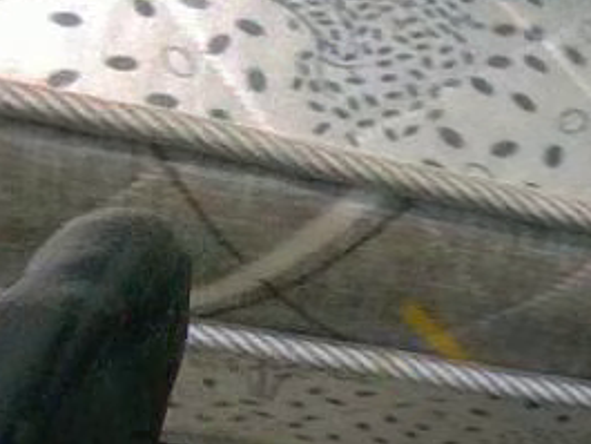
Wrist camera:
### So how far away from us is the spot at x=531, y=172 in this picture, in cm?
27.4 cm

### Guess how far the spot at x=88, y=101 is from the lens. Report lengths in cm.
26.2 cm

### Distance from the spot at x=88, y=101 to the spot at x=413, y=83, in cm?
9.7 cm

### Can you tell if the spot at x=7, y=317 is more than 5.7 cm away from the camera?
yes

### Report the depth value at the spot at x=10, y=36. Report lengths in cm.
27.2 cm

### Compute the depth of the spot at x=74, y=179 in camera coordinates. Report lengths in cm.
26.7 cm

### Let me know the depth of the spot at x=413, y=83. Report lengths in cm.
28.2 cm

